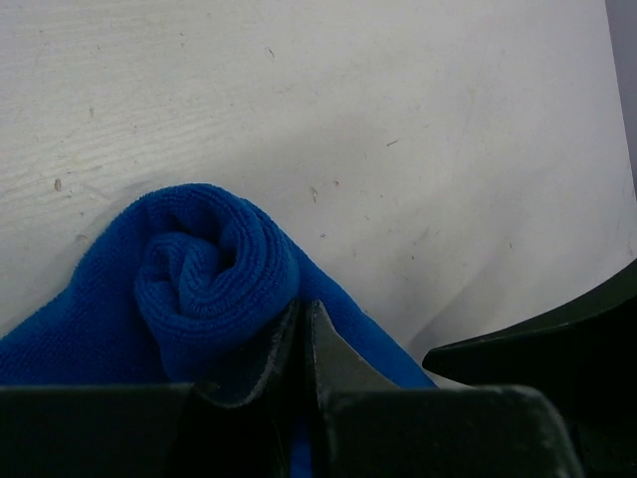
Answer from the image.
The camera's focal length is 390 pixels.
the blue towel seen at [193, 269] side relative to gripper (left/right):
left
